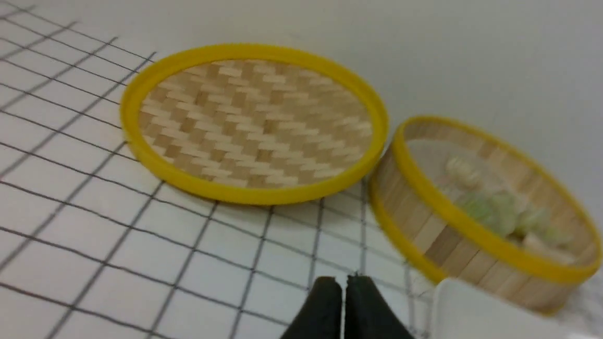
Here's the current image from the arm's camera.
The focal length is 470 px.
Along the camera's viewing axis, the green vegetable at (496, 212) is 0.498 m out.
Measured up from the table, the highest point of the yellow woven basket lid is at 0.087 m.
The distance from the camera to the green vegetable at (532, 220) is 0.554 m.
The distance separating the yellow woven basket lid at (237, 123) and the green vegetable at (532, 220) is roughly 0.354 m.
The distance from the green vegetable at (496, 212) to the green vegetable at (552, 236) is 0.092 m.
